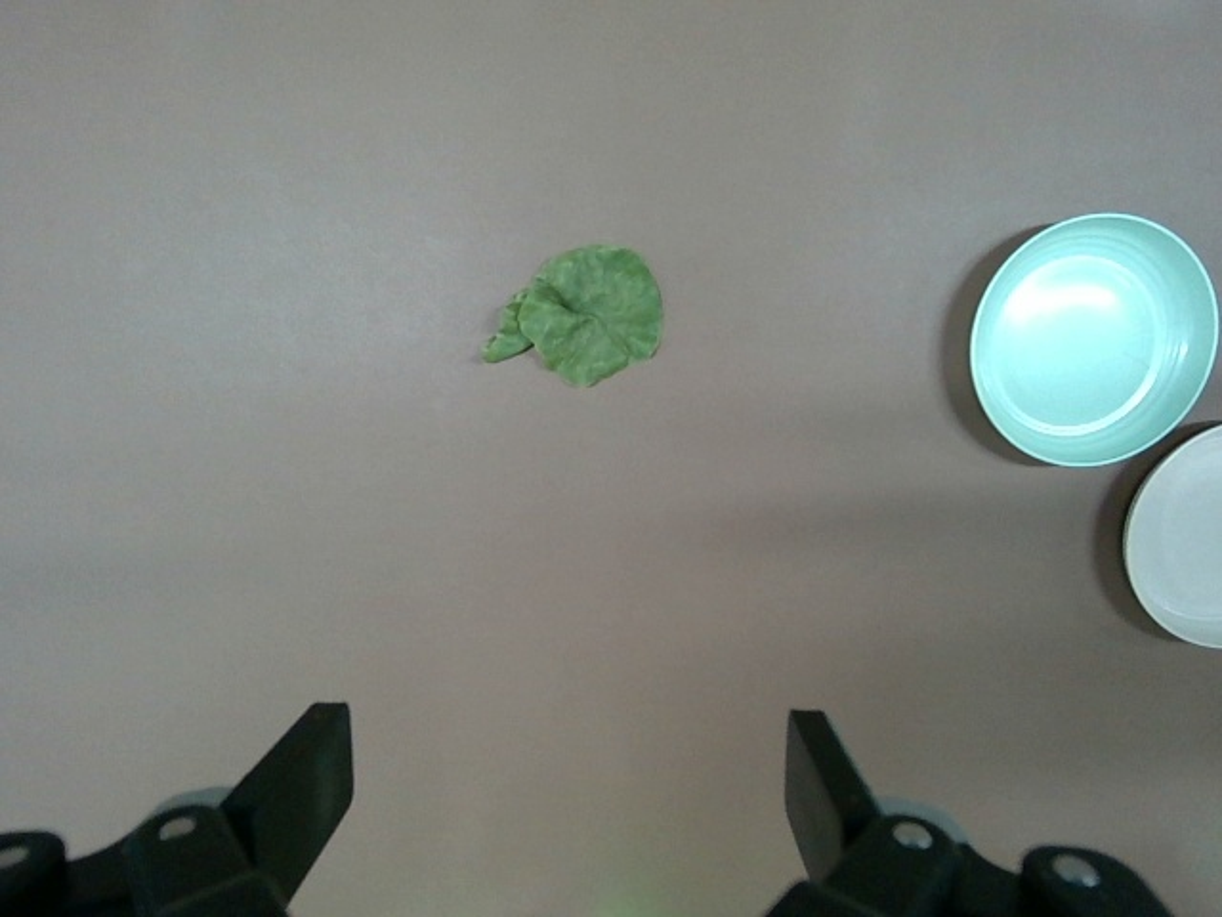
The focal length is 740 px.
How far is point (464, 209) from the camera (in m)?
0.582
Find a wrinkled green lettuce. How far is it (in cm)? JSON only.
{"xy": [587, 310], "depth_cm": 58.8}
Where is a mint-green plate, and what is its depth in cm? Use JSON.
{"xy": [1096, 319], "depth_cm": 60.0}
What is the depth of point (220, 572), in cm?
62.8
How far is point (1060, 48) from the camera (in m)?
0.569
